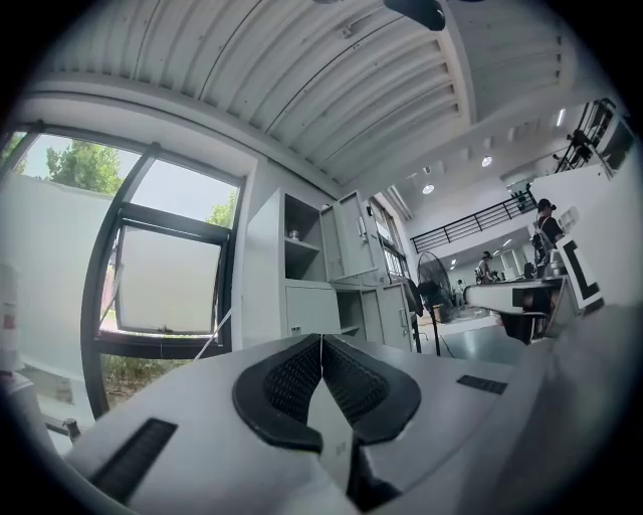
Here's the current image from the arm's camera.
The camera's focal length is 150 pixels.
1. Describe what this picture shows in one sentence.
A wide fisheye view from a gripper with black fingers shows a bright white room with a ribbed ceiling, a large window, an open cabinet, a black fan and a few people in the background.
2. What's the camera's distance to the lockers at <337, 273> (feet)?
about 2.4 ft
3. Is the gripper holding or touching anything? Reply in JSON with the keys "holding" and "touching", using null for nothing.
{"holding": null, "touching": null}
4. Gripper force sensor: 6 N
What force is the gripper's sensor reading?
6 N
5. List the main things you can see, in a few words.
Window, cabinet, fan, people, railing, ceiling lights
